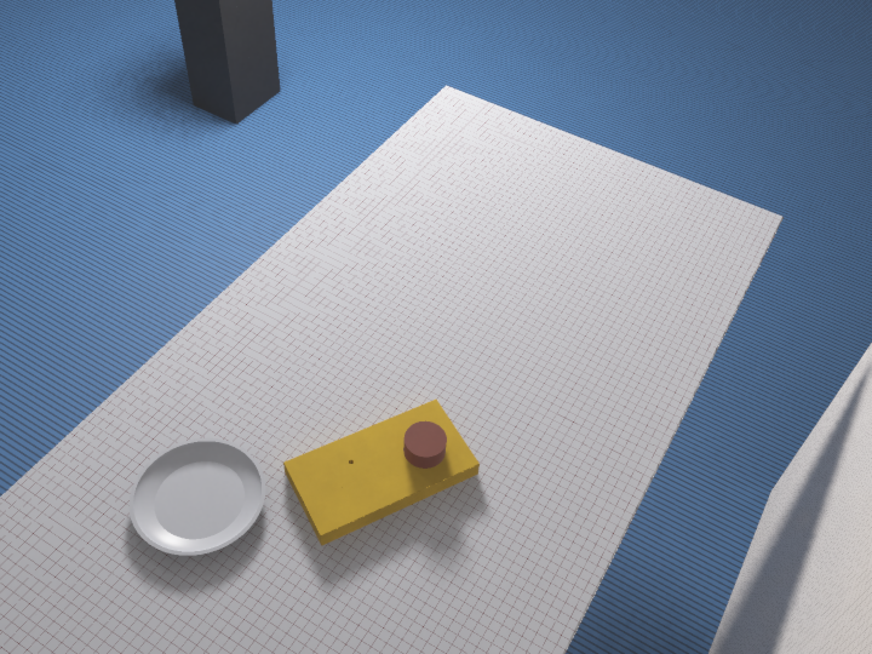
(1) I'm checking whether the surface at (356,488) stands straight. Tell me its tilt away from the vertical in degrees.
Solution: 90
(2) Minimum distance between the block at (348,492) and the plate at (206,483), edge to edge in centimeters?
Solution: 2.6
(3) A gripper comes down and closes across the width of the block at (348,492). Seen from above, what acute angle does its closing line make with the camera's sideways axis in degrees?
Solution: 57
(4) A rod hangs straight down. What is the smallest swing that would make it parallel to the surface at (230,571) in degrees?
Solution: 90
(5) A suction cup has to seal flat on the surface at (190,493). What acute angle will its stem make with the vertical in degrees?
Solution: 0
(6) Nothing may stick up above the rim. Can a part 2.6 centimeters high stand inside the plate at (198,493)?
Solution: no
